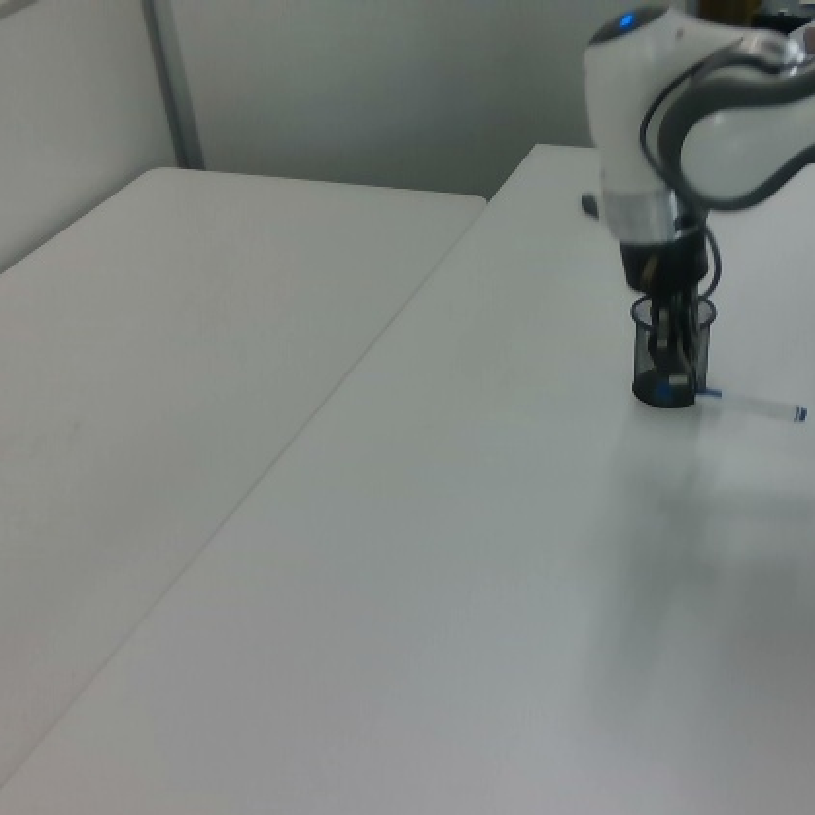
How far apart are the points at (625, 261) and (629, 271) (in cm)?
0.9
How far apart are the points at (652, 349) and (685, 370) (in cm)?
4.8
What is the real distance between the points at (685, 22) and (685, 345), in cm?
28.7
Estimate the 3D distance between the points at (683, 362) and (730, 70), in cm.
28.1
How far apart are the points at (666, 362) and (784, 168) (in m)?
0.25
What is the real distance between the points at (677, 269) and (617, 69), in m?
0.18
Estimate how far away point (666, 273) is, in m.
1.04
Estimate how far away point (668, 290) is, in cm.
104.5
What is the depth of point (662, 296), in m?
1.05
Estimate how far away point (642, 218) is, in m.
1.00
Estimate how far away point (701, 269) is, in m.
1.05
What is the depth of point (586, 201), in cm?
108.2
